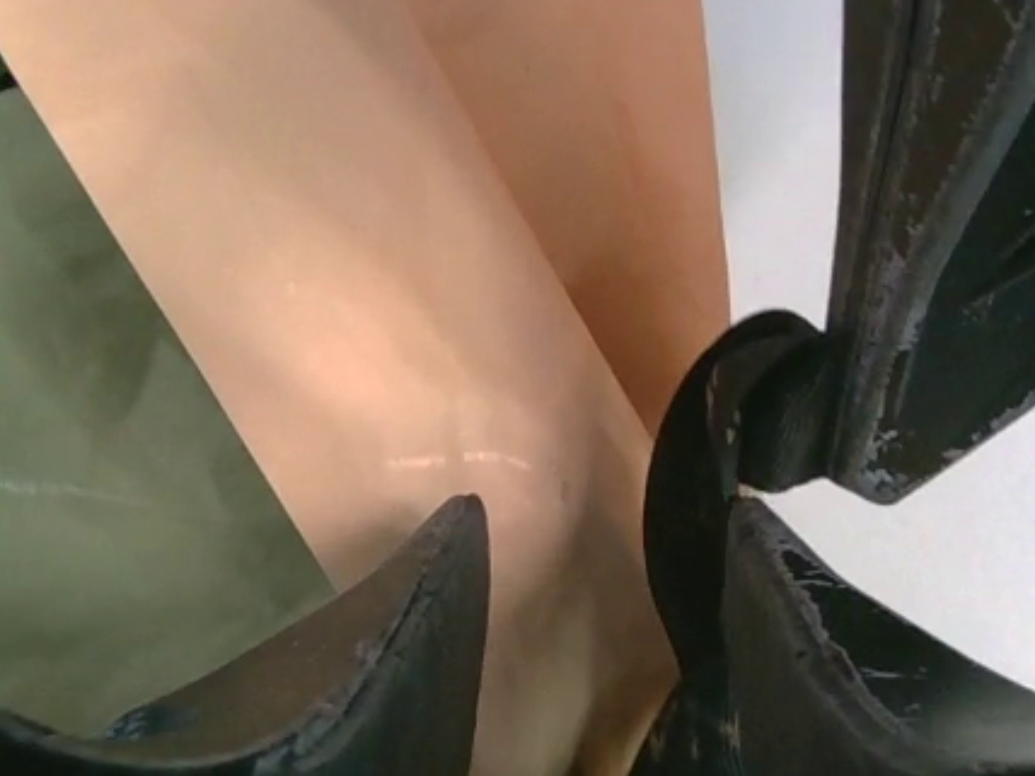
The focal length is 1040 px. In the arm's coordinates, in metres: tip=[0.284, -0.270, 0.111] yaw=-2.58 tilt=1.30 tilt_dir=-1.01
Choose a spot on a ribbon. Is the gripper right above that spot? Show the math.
Ribbon: pixel (685, 516)
Where the gripper would land: (603, 564)
Offset right in the picture ≈ 0.012 m
Offset up in the picture ≈ 0.001 m
Picture right, in the arm's axes = (cos(yaw), sin(yaw)) = (cos(-2.58), sin(-2.58)) = (-0.846, -0.533)
Picture up, in the arm's axes = (-sin(yaw), cos(yaw)) = (0.533, -0.846)
Move = offset right × picture right + offset up × picture up = 0.012 × (-0.846, -0.533) + 0.001 × (0.533, -0.846) = (-0.010, -0.007) m
Target = tip + move = (0.284, -0.270) + (-0.010, -0.007) = (0.274, -0.277) m
Distance to move = √((-0.010)² + (-0.007)²) = 0.012 m
Lined up (within 0.02 m)? 0.012 < 0.02, so yes
